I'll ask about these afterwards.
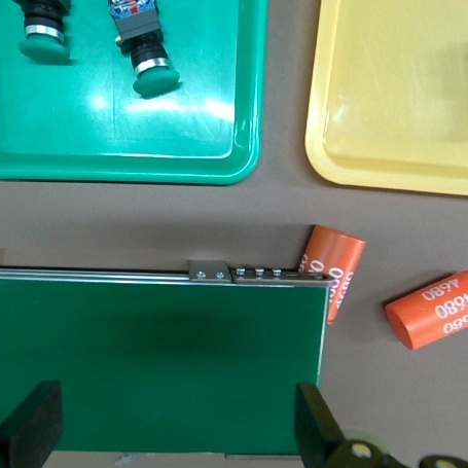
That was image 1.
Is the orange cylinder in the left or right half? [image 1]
right
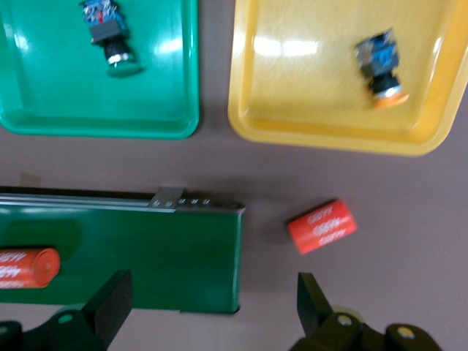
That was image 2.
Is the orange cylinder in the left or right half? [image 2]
left
